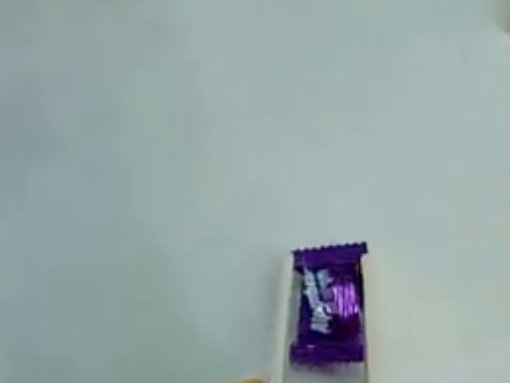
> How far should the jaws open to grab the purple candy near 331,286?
2.0 cm
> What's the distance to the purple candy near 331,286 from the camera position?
13.4 cm
